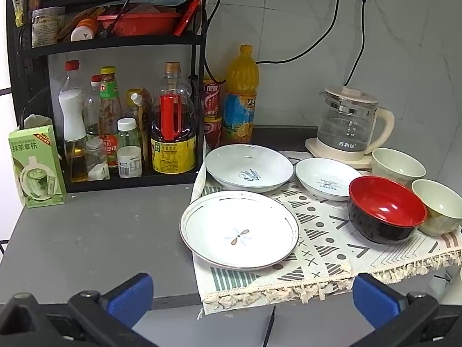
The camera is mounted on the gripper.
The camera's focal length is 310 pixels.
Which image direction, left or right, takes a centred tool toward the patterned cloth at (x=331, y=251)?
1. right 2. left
1
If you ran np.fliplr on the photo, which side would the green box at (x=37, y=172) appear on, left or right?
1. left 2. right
2
